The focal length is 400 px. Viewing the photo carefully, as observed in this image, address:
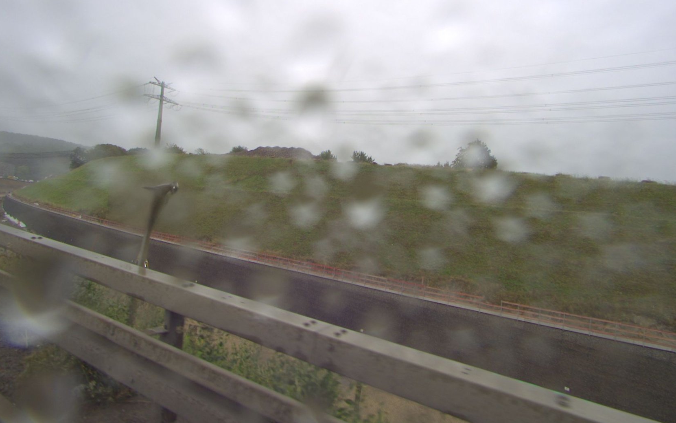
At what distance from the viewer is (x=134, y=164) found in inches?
119

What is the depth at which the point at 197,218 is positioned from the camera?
329 centimetres

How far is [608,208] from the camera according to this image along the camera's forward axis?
5127 centimetres

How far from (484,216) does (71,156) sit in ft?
178

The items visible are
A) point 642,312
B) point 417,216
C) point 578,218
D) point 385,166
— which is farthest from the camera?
point 385,166

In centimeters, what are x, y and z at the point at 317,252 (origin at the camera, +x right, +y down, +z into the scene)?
(-285, 533, 5502)

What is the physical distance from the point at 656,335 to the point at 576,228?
17012 mm

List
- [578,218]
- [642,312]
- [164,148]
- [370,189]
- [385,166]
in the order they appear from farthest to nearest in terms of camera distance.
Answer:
[385,166] → [370,189] → [578,218] → [642,312] → [164,148]

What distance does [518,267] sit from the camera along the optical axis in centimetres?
4358

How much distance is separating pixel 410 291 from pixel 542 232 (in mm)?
18015

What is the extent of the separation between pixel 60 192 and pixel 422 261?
155 ft

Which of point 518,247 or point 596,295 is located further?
point 518,247

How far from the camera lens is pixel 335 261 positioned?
52070 mm

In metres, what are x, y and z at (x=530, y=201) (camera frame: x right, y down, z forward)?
(26.49, -1.27, 56.41)

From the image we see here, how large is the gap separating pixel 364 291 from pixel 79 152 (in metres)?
43.9

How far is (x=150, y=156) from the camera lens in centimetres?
309

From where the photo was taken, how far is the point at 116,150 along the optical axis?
2.88 metres

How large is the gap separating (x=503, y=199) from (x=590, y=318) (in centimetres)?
2432

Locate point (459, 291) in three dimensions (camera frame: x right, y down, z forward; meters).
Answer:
(12.98, 8.18, 43.43)

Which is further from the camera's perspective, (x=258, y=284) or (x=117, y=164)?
(x=258, y=284)

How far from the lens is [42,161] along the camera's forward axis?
2.59 meters

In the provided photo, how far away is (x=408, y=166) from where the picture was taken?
74020 millimetres

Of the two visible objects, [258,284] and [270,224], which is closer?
[258,284]
